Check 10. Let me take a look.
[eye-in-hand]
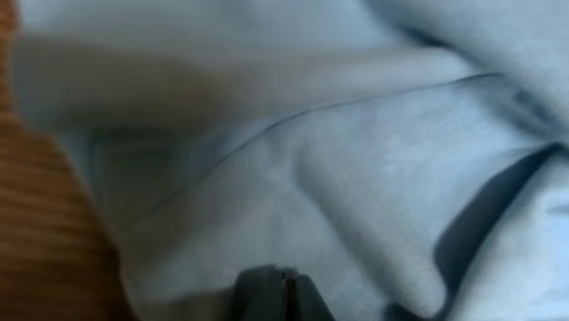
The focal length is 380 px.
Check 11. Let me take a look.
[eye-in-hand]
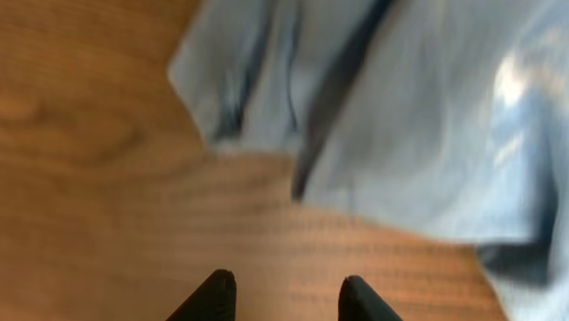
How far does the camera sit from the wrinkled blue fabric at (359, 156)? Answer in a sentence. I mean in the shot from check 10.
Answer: The wrinkled blue fabric at (359, 156) appears at a camera distance of 3.9 in.
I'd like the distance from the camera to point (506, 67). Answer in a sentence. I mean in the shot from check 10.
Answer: The depth at point (506, 67) is 4.0 in.
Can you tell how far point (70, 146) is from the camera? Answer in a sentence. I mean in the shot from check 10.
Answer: The picture puts point (70, 146) at a depth of 3.5 in.
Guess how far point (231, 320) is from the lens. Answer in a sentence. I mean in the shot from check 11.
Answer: The camera sees point (231, 320) at a depth of 3.8 in.
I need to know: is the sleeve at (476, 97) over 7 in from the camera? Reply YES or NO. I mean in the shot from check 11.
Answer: NO
